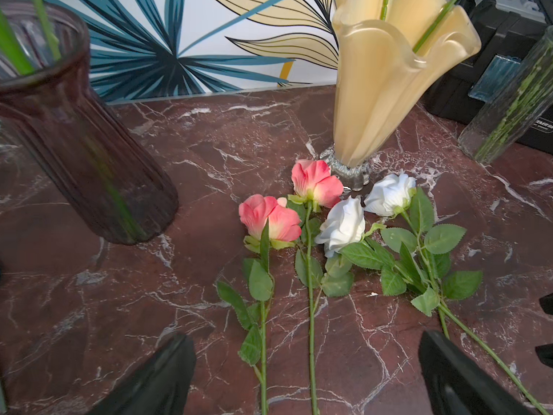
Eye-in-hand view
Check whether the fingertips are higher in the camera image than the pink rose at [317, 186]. No
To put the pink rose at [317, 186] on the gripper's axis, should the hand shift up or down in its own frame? Down
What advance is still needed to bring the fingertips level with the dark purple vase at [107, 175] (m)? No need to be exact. 0.16 metres
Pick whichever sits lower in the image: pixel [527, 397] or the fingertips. Pixel [527, 397]
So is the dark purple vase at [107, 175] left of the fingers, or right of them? Left
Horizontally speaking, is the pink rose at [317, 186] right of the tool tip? Yes
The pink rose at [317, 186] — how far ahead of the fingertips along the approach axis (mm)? 257 millimetres
